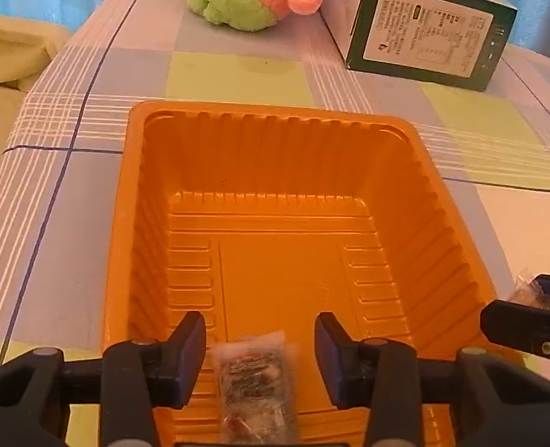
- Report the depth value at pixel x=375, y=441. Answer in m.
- 0.06 meters
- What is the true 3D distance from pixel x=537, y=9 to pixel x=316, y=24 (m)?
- 0.50 meters
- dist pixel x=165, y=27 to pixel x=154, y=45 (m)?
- 0.05 meters
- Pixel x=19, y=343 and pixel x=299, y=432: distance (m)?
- 0.17 meters
